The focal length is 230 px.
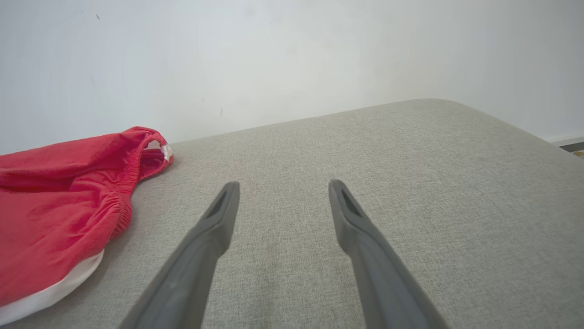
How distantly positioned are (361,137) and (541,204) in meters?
0.19

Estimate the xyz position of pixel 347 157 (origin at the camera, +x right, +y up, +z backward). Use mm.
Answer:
(64, 31, -267)

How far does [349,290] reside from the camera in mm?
147

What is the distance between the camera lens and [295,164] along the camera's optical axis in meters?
0.27

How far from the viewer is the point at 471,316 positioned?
0.414 feet

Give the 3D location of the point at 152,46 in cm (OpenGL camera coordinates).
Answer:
(-30.8, 29.7, -46.6)

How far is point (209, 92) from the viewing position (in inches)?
20.75

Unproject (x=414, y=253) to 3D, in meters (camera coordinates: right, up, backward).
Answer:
(0.088, -0.051, -0.161)

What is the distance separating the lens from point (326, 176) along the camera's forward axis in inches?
9.45

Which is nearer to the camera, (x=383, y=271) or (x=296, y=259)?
(x=383, y=271)

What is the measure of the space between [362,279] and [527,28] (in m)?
0.78

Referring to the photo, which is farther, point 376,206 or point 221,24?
point 221,24

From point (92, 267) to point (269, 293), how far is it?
0.483 ft

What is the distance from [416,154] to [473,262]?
13.9 cm

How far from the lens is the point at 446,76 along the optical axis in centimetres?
54.2

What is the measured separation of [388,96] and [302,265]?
0.54 m

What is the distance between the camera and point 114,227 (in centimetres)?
18.9

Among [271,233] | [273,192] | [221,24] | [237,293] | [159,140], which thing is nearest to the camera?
[237,293]

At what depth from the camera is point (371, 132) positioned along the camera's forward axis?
1.034ft

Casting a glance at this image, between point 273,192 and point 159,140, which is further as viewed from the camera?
point 159,140

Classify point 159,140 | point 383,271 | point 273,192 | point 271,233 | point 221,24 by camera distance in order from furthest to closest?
point 221,24 > point 159,140 > point 273,192 > point 271,233 > point 383,271

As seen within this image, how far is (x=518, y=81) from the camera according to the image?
54.9cm

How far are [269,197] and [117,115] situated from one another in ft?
1.81
